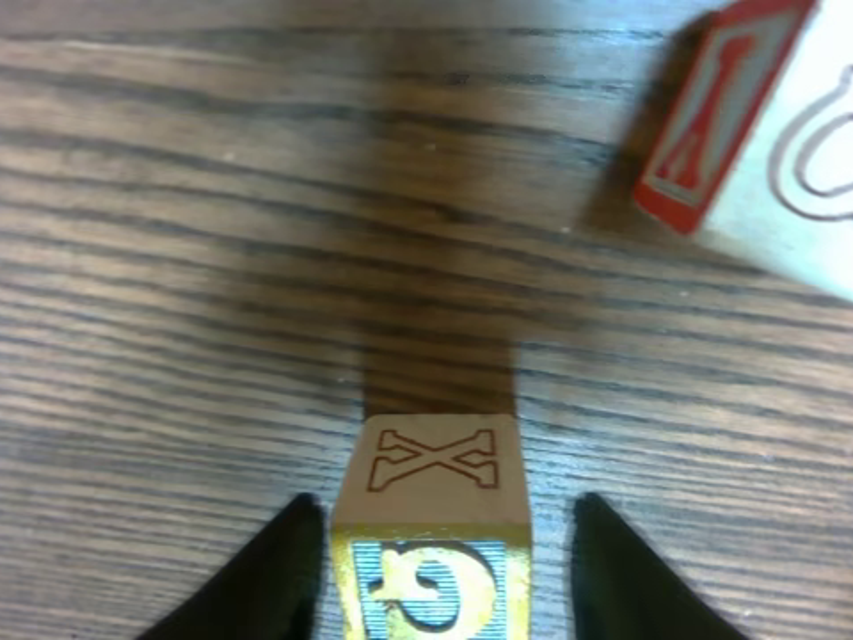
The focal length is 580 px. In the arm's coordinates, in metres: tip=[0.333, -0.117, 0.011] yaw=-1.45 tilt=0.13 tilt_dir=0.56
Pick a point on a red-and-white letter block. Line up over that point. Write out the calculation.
Red-and-white letter block: at (823, 168)
Spot straight below the gripper: (432, 525)
Error right in the image ≈ 0.042 m
Error up in the image ≈ 0.059 m
Image right, in the arm's axes = (cos(yaw), sin(yaw)) = (cos(-1.45), sin(-1.45)) = (0.121, -0.993)
Image up, in the arm's axes = (-sin(yaw), cos(yaw)) = (0.993, 0.121)
Move = error right × image right + error up × image up = 0.042 × (0.121, -0.993) + 0.059 × (0.993, 0.121) = (0.064, -0.035) m
Target = tip + move = (0.333, -0.117) + (0.064, -0.035) = (0.397, -0.152) m
Length of the move = √(0.064² + (-0.035)²) = 0.073 m
Lined up to begin with (within 0.02 m)? 0.073 ≥ 0.02, so no
